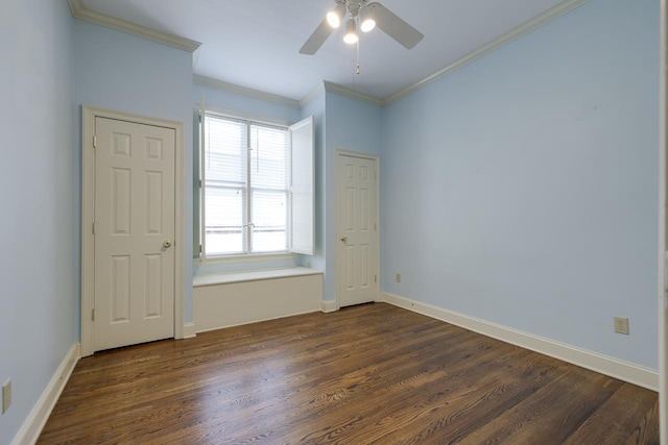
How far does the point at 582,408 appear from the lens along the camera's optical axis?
5.92 feet

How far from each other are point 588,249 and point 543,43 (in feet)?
5.82

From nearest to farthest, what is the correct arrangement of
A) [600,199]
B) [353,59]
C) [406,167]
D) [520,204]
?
[600,199], [520,204], [353,59], [406,167]

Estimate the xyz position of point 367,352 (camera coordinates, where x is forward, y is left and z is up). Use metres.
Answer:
(2.58, -0.29, -1.13)

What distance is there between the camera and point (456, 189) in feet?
10.8

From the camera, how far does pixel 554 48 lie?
249cm

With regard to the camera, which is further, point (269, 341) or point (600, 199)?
point (269, 341)

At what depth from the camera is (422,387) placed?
203cm

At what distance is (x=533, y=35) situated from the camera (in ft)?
8.58

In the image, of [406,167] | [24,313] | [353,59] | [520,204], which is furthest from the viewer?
[406,167]

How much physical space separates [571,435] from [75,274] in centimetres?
353

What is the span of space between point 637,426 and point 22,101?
3.65 m

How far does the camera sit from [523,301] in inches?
106

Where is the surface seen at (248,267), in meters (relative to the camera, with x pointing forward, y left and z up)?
(3.85, 1.10, -0.58)

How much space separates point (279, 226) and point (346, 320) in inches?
61.6

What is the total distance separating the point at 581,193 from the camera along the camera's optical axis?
2.33 meters

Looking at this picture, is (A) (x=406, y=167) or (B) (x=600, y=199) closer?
(B) (x=600, y=199)

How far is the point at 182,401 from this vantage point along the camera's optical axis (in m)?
1.86

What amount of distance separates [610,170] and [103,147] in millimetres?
4029

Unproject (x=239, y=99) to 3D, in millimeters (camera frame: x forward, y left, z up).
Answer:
(3828, 1213, 1582)

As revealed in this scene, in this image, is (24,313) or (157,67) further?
(157,67)

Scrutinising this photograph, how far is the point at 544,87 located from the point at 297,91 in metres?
2.73

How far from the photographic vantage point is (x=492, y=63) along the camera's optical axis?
2.95 metres
